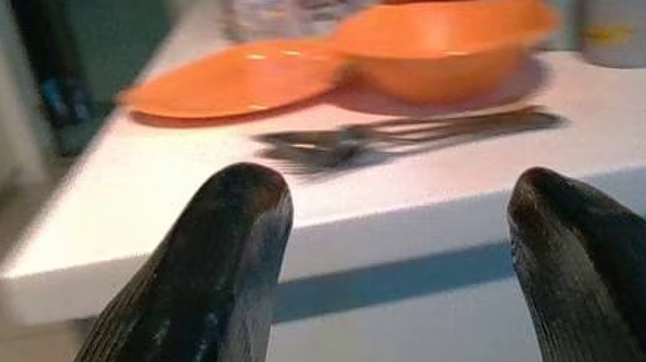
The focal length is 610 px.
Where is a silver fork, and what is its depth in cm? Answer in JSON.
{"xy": [309, 152], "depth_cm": 39.8}
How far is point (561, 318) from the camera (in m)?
0.083
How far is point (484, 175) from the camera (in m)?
0.359
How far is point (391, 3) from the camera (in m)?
0.618
